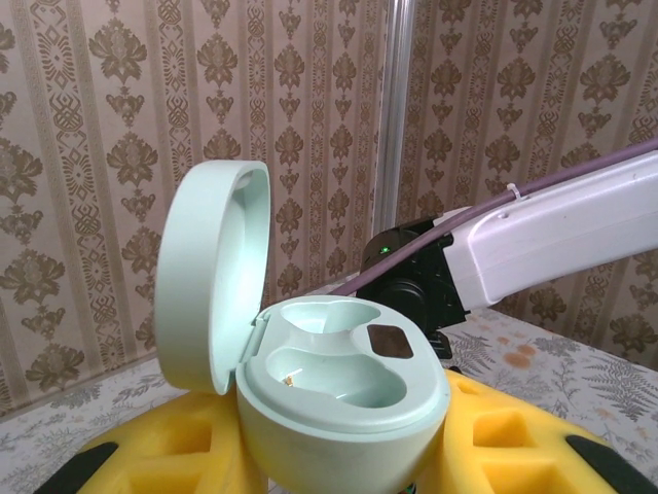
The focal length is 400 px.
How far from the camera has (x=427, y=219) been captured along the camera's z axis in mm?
298

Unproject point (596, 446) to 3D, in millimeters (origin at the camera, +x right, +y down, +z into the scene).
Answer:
(39, 29, 59)

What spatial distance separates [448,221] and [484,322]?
551 millimetres

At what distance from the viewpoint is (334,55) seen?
76.1cm

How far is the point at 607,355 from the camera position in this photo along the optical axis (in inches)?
25.81

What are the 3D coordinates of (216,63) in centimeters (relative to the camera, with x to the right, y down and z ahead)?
(-17.5, -27.8, 60.0)

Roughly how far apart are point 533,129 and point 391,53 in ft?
1.12

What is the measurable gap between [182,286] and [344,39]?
82.3 centimetres

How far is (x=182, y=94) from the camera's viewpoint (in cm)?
57.7

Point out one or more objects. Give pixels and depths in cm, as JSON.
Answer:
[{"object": "case", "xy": [339, 382], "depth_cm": 7.5}]

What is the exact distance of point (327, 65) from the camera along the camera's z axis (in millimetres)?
755

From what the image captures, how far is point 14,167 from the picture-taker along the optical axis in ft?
1.51

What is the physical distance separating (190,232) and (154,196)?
0.59m

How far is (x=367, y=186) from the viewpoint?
0.94m

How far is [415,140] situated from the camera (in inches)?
35.29

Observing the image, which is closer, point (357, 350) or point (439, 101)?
point (357, 350)

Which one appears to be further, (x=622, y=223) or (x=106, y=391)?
(x=106, y=391)

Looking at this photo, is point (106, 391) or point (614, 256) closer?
point (614, 256)
